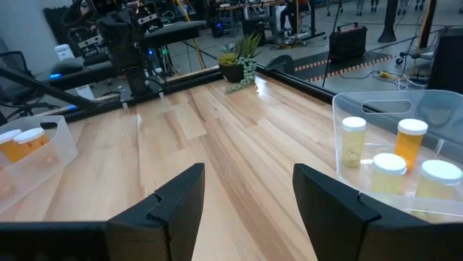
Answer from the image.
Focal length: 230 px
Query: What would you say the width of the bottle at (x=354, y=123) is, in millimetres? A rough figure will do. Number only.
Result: 30
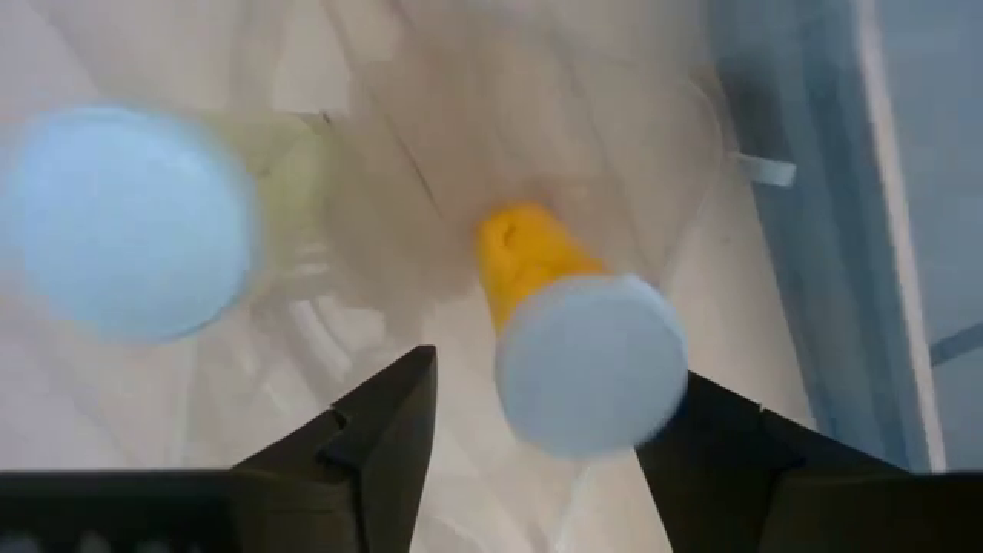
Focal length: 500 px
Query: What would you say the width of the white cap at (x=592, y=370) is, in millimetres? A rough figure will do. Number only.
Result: 27
